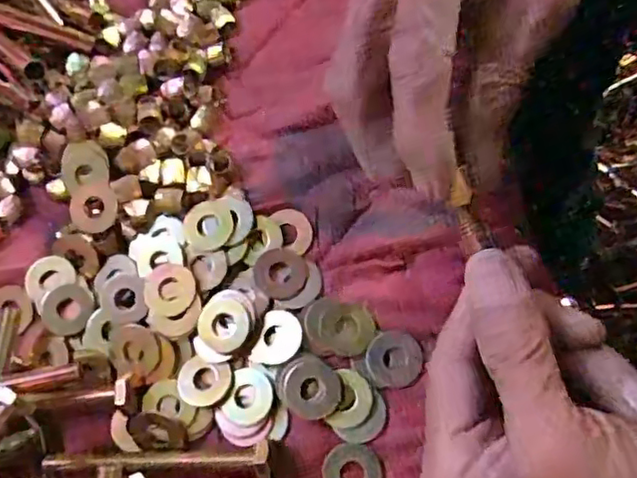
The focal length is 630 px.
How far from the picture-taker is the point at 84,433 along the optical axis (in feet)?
0.947

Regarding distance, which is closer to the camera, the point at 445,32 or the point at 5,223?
the point at 445,32

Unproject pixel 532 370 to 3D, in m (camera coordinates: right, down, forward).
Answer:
(0.065, 0.040, 0.192)

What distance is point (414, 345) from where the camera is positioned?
0.915 ft

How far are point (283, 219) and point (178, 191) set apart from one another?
52 mm

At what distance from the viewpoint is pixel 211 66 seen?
0.340 meters

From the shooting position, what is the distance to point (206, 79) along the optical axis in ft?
1.109

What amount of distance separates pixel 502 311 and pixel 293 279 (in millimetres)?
116

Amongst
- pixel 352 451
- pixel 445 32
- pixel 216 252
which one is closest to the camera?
pixel 445 32

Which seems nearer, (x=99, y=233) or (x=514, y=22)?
(x=514, y=22)

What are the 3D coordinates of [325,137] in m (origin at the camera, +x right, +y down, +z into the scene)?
(0.004, -0.052, 0.322)

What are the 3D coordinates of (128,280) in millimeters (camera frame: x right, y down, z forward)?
(-90, 20, 298)

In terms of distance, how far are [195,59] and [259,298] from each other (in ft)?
0.452

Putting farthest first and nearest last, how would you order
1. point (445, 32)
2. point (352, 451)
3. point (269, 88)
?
1. point (269, 88)
2. point (352, 451)
3. point (445, 32)

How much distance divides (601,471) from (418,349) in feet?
0.364

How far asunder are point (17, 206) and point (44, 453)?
12.4 centimetres

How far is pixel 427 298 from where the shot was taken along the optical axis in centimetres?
28.4

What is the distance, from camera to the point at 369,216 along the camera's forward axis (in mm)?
303

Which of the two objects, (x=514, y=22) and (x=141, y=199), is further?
(x=141, y=199)

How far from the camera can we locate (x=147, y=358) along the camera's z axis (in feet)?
0.951

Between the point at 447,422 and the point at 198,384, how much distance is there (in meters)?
0.120

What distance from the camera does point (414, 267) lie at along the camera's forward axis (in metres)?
0.293

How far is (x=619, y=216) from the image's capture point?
69.7cm
